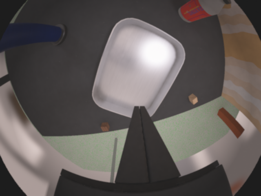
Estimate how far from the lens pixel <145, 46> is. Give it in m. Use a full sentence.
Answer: Relative to the camera, pixel <145, 46> sits at a depth of 0.246 m.
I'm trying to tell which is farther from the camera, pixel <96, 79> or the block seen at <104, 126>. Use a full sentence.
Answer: In terms of distance to the camera, between pixel <96, 79> and the block seen at <104, 126> the larger belongs to the block seen at <104, 126>.
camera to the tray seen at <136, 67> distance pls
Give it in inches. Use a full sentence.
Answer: The estimated depth of the tray seen at <136, 67> from the camera is 11.0 in.
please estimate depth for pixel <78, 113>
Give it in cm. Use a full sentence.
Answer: The depth of pixel <78, 113> is 37.2 cm.
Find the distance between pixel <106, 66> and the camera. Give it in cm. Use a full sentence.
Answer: Looking through the camera, pixel <106, 66> is about 27.5 cm away.
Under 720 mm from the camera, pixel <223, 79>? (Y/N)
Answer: Y.
